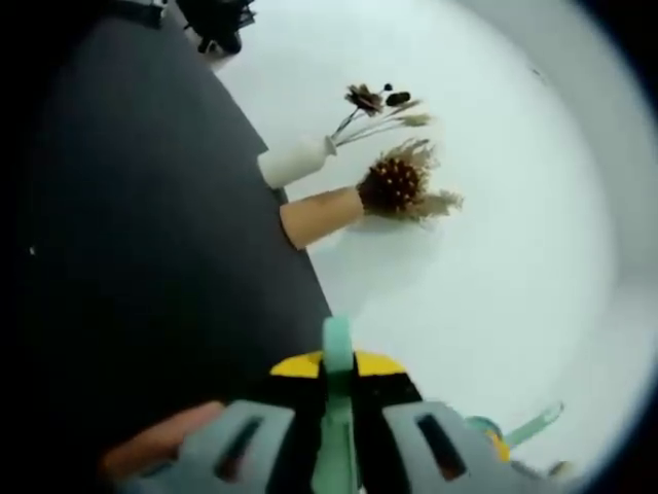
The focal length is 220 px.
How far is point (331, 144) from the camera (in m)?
0.364
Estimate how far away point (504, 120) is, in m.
0.497
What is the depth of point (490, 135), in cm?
49.8
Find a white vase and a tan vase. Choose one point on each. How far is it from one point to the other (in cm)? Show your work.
White vase: pixel (286, 165), depth ~ 34.7 cm
Tan vase: pixel (309, 218), depth ~ 35.9 cm
Offset across the image ~ 10.3 cm
Depth offset = 35.9 - 34.7 = 1.2 cm
Total distance = sqrt(offset across the image**2 + depth offset**2) = sqrt(10.3**2 + 1.2**2) = 10.4 cm
